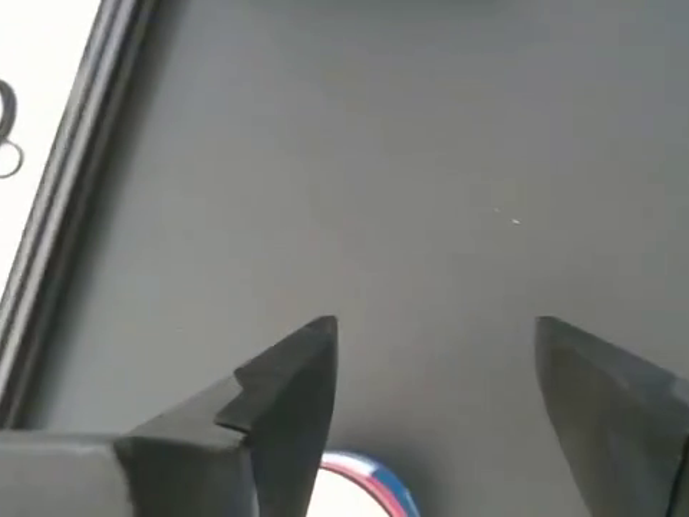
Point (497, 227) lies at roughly 0.210 meters from the camera.
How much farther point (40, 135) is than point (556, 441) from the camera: 0.102 meters.
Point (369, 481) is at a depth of 0.184 meters.
